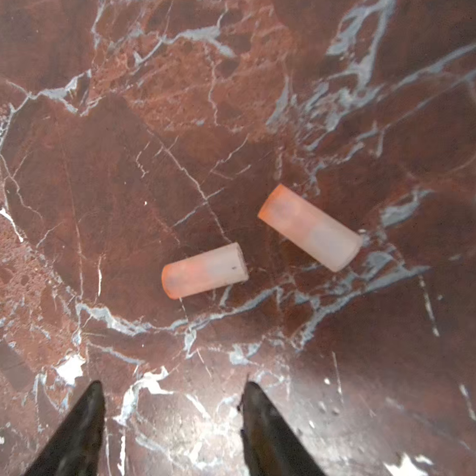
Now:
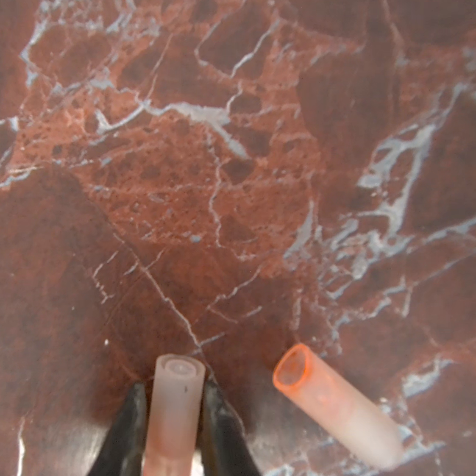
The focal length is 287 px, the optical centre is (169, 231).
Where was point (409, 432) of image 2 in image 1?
[390, 258]
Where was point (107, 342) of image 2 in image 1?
[146, 203]
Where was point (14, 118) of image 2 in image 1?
[88, 70]
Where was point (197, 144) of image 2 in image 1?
[198, 56]
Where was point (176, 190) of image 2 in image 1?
[185, 91]
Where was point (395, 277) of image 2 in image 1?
[367, 123]
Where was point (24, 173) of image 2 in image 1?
[95, 102]
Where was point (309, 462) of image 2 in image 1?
[296, 284]
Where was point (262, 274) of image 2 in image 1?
[249, 140]
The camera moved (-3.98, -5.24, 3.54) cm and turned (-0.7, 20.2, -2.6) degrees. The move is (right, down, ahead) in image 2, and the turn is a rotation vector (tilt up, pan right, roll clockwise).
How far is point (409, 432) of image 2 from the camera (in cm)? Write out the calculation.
Same point in image 1: (390, 258)
Lens distortion: small, but non-square pixels can throw off triangulation
Depth ≈ 9.6 cm
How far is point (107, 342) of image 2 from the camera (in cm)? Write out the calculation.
Same point in image 1: (146, 203)
Lens distortion: small, but non-square pixels can throw off triangulation
Depth ≈ 9.8 cm
